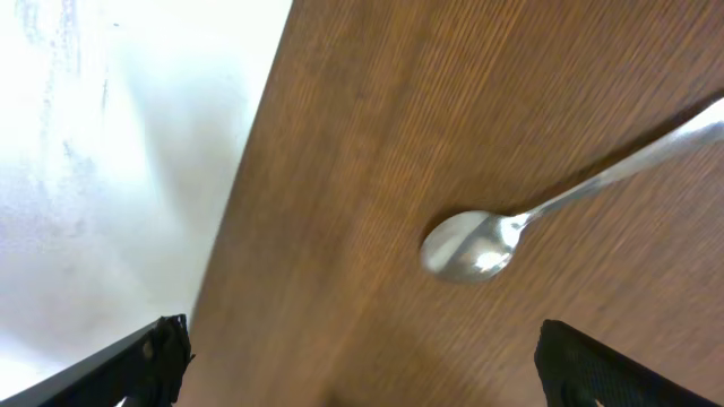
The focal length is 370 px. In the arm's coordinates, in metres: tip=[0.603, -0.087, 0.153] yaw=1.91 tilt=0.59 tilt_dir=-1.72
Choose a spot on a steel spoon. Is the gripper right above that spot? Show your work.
Steel spoon: at (471, 243)
Going straight down, the gripper lands at: (483, 226)
Error right in the image ≈ -0.006 m
Error up in the image ≈ -0.012 m
Image right, in the arm's axes = (cos(yaw), sin(yaw)) = (cos(1.91), sin(1.91)) = (-0.333, 0.943)
Image up, in the arm's axes = (-sin(yaw), cos(yaw)) = (-0.943, -0.333)
Move = error right × image right + error up × image up = -0.006 × (-0.333, 0.943) + (-0.012) × (-0.943, -0.333) = (0.013, -0.002) m
Goal = tip + move = (0.603, -0.087) + (0.013, -0.002) = (0.616, -0.089) m
Distance to move = √(0.013² + (-0.002)²) = 0.013 m
Lined up (within 0.02 m)? 0.013 < 0.02, so yes
